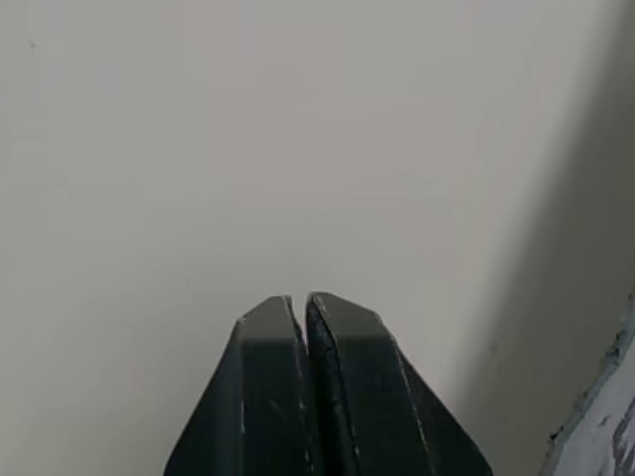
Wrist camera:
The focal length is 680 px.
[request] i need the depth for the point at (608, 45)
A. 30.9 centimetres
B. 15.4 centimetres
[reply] B. 15.4 centimetres
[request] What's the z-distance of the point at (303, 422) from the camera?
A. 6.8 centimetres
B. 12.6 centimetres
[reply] A. 6.8 centimetres
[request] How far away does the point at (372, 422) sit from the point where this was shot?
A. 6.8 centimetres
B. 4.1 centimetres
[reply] A. 6.8 centimetres
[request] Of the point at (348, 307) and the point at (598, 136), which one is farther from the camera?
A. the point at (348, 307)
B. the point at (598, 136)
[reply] B. the point at (598, 136)
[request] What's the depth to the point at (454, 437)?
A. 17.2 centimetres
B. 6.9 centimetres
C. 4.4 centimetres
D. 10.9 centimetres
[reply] B. 6.9 centimetres
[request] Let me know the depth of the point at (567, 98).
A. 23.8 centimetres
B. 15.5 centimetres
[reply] B. 15.5 centimetres
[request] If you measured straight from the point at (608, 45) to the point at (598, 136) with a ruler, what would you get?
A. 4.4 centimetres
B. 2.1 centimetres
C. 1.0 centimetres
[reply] B. 2.1 centimetres
